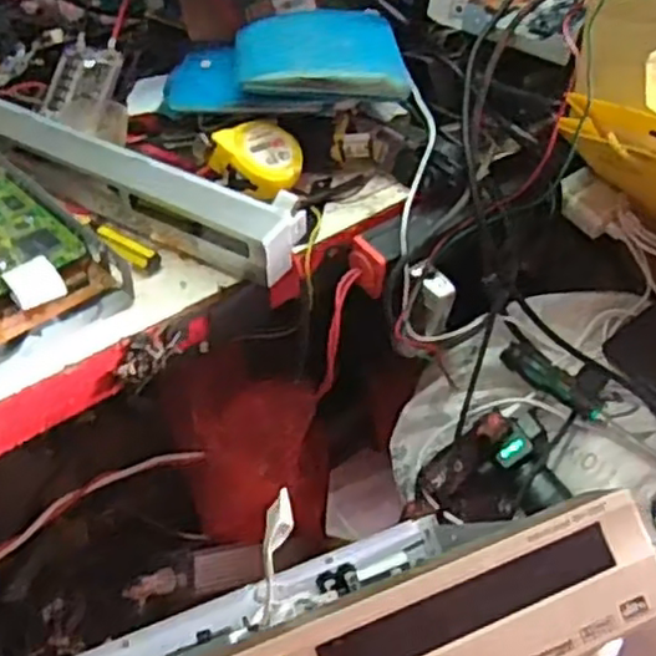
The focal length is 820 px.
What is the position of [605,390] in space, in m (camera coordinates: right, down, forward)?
(0.254, 0.055, 0.746)

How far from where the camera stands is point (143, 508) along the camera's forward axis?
851 mm

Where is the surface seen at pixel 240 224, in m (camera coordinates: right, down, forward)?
(-0.063, -0.078, 0.607)

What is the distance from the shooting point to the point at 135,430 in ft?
2.887

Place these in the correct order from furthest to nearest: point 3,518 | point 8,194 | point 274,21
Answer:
point 3,518 → point 274,21 → point 8,194

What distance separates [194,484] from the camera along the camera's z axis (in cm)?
81.3

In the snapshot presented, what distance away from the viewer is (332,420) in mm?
1017

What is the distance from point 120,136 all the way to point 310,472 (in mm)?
378

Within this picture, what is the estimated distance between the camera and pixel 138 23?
0.826 meters

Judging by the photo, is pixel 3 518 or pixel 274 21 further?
pixel 3 518

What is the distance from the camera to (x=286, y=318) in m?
0.675

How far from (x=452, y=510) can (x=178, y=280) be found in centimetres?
29.7

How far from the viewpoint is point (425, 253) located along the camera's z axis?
2.275 ft

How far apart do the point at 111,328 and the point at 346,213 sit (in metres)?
0.217

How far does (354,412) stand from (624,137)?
48.3 centimetres

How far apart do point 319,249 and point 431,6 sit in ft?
0.866

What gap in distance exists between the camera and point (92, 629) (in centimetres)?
82.7

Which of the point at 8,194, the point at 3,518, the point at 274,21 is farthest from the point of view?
the point at 3,518

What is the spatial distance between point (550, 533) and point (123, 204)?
450 mm

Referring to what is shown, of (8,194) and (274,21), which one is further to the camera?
(274,21)

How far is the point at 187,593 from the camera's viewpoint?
2.674 feet

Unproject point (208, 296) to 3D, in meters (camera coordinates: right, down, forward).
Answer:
(-0.088, -0.025, 0.621)
